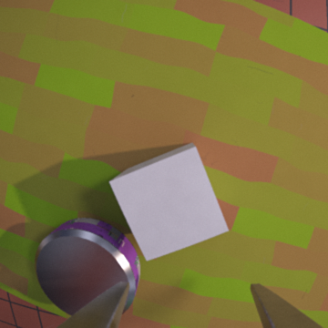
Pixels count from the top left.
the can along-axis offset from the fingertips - 2.1 cm
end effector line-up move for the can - 7.6 cm left, then 0.4 cm up
